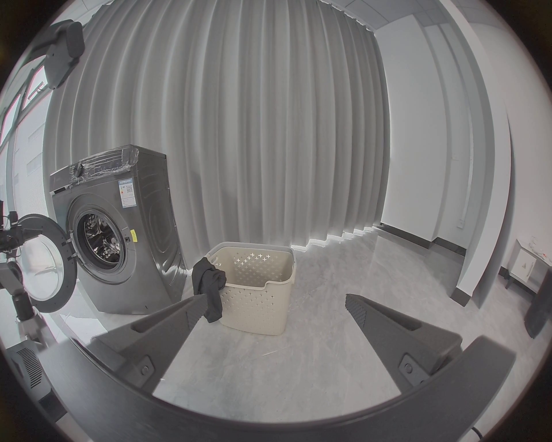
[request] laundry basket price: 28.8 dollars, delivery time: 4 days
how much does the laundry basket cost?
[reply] the laundry basket costs 28.8 dollars.
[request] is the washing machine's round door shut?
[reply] no, the washing machine's door is open.
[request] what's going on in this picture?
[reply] a fisheye view shows a grey front-loading washing machine next to a cream basket with a dark cloth over its edge, in front of a long grey curtain.
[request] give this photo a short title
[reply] laundry setup by a curtain
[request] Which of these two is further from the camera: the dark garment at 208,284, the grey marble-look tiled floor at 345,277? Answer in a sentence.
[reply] Comparing the dark garment at 208,284 with the grey marble-look tiled floor at 345,277, the object at greater depth is the grey marble-look tiled floor.
